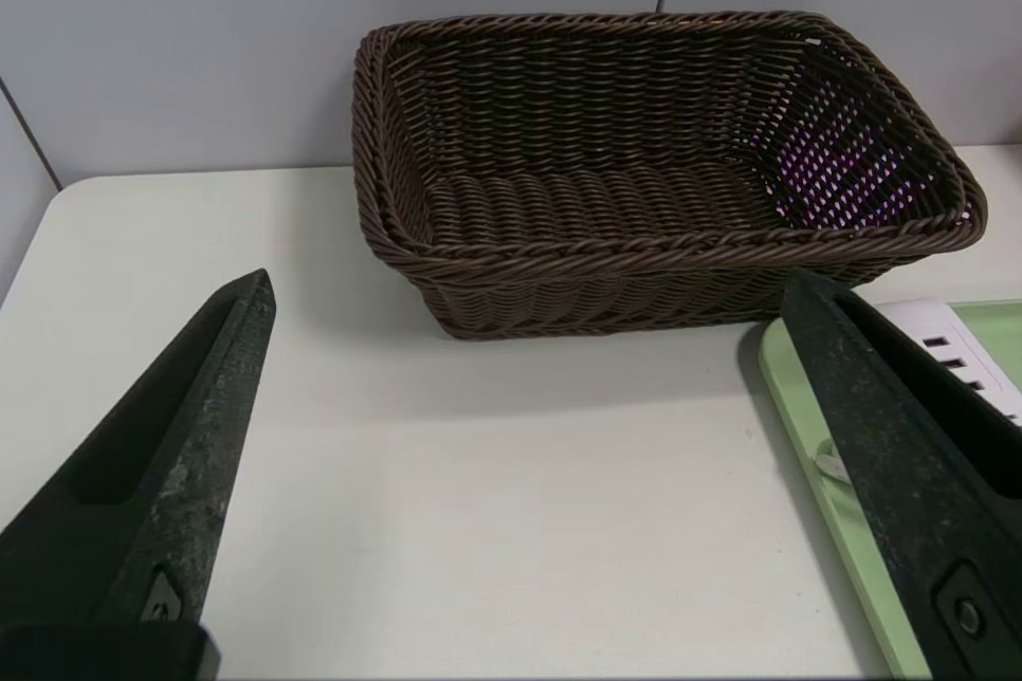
longest extent of the dark brown basket at (x=621, y=162) ... 29.7 centimeters
the dark brown basket at (x=621, y=162) z distance from camera ... 47.0 centimeters
